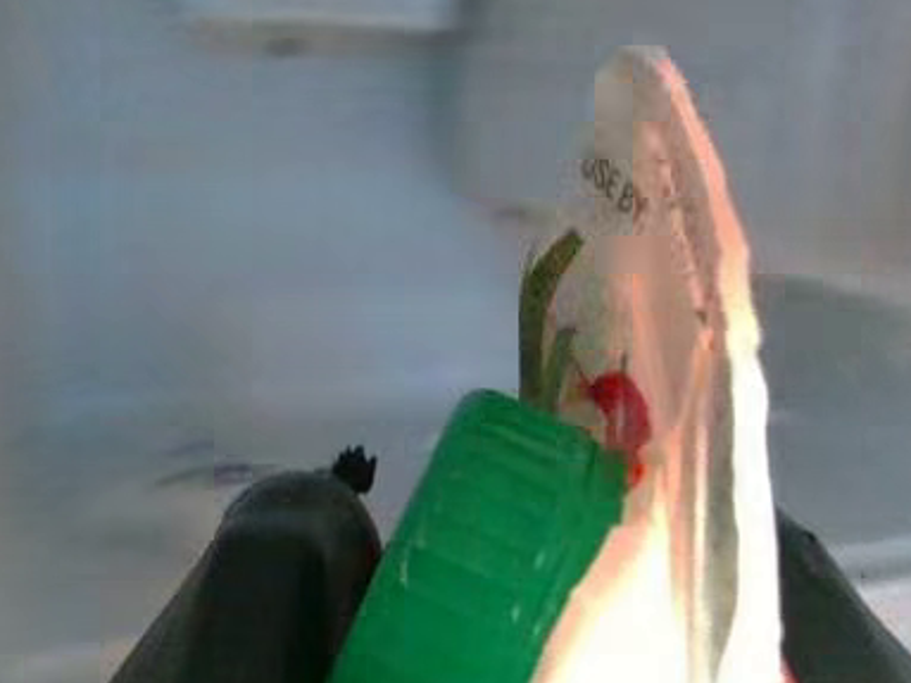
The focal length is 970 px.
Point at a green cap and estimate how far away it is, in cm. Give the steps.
Location: (512, 508)
Opposite edges: (386, 555), (550, 632)
Size in the image = sqrt((550 - 386)^2 + (632 - 555)^2) = 181 px
Actual size: about 1.2 cm
Distance from the camera = focal length * actual size / size in the image = 970 * 1.2 / 181 = 6.4 cm
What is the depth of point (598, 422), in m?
0.08
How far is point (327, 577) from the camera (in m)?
0.07
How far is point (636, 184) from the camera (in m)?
0.08
